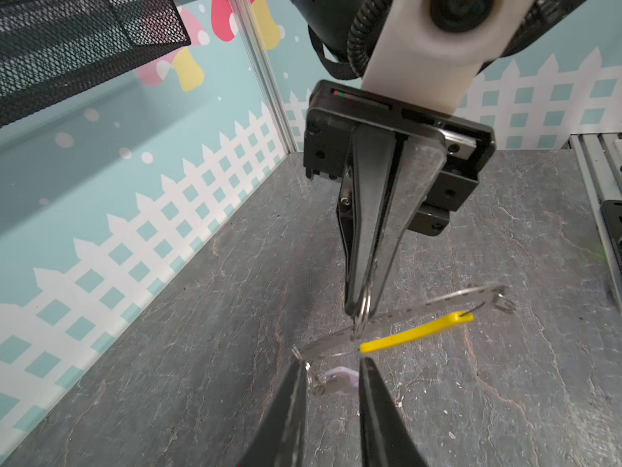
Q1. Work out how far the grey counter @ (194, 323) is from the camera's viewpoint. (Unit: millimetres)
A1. 471

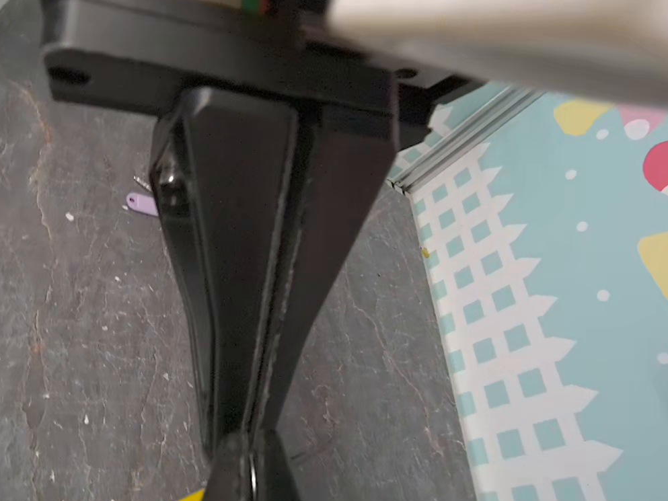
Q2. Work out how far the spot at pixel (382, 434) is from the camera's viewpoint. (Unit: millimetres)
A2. 554

